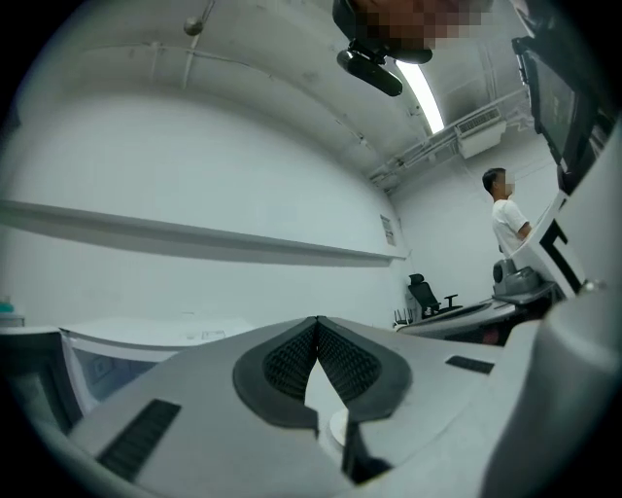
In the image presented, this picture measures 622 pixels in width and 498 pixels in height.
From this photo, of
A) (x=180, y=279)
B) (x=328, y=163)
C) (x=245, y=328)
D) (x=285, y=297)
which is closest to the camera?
(x=180, y=279)

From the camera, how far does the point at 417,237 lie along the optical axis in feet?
7.923

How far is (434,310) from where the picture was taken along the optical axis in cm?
173.6

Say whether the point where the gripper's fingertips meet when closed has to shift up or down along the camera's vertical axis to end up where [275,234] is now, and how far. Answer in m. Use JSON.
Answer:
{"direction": "up", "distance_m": 0.135}

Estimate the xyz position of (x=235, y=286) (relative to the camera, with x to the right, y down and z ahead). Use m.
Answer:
(-0.481, 0.248, 0.842)

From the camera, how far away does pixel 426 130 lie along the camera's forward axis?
154.6 centimetres

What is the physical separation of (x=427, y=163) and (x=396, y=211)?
1.175 metres

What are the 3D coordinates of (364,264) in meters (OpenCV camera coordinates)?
(0.657, 0.215, 1.771)

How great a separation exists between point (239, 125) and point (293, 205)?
935mm

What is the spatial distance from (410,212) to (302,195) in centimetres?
239.6

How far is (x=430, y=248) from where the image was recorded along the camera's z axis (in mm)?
2219

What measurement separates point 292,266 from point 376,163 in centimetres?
222.6

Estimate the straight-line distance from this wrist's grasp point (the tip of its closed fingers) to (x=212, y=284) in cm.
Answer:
90.0

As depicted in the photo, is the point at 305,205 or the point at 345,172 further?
the point at 345,172

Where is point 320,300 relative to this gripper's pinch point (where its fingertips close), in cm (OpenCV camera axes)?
(5.8, 40.0, 109.5)

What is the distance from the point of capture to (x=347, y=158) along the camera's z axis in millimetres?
2029

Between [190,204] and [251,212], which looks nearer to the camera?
[190,204]

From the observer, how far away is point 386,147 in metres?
2.030

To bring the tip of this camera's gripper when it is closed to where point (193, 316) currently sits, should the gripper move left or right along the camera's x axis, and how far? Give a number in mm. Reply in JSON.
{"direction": "left", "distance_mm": 669}

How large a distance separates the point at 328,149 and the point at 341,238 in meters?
1.381

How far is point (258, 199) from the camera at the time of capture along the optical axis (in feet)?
3.170

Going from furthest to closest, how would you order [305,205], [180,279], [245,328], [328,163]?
[328,163] → [305,205] → [245,328] → [180,279]

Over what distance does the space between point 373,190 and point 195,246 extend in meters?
2.643

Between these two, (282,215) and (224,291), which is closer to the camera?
(224,291)

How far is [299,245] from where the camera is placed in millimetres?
1160

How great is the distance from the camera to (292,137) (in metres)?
1.426

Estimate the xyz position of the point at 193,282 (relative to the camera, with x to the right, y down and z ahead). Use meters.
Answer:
(-0.681, 0.205, 0.696)
